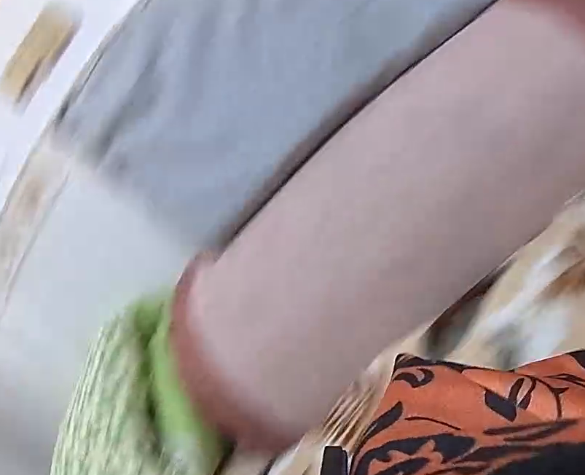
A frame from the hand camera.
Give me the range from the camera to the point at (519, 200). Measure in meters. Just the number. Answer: 0.460
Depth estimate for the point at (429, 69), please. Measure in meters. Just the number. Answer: 0.532
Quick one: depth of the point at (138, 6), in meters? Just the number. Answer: 0.678
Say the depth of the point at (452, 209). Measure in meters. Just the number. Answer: 0.477
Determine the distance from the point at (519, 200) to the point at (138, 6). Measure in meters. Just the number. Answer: 0.673
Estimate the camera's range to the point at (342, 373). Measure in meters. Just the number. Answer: 0.524
